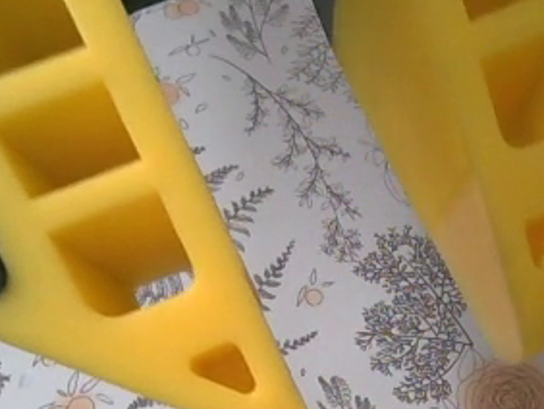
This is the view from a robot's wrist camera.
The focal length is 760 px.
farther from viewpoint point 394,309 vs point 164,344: Point 394,309.
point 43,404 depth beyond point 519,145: 7 inches.
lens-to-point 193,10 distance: 16 inches.
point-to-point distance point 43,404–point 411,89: 9 inches.
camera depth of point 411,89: 4 inches.
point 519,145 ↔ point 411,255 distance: 9 inches.
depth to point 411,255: 13 inches.
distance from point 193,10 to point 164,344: 14 inches.
